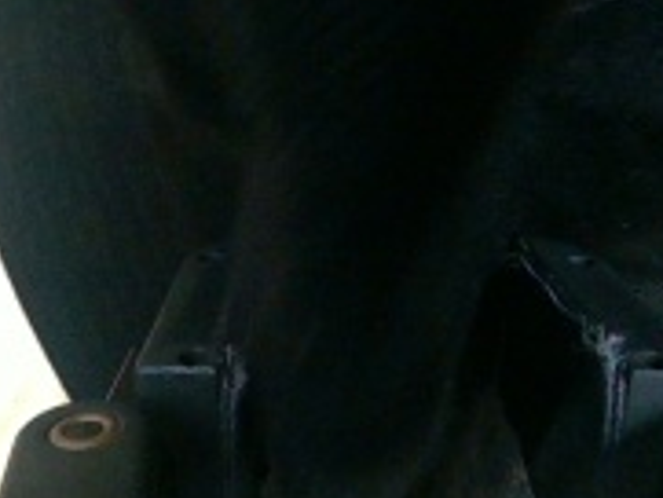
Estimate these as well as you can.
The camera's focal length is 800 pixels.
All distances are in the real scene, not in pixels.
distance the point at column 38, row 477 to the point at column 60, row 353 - 12 cm
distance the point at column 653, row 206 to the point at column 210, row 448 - 11 cm
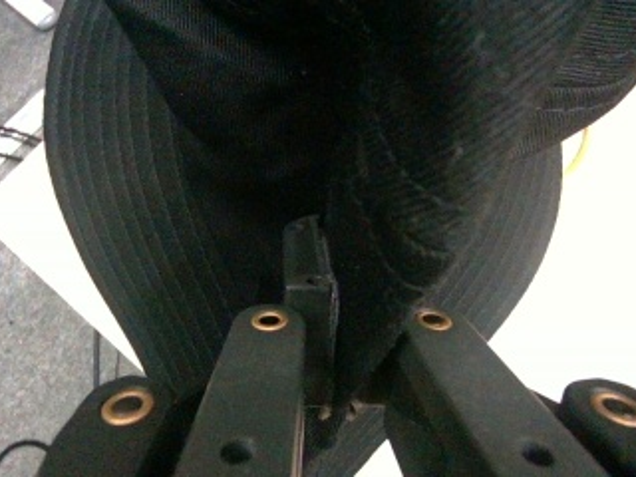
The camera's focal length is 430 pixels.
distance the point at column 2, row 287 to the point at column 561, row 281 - 118 cm
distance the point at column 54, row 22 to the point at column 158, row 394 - 152 cm
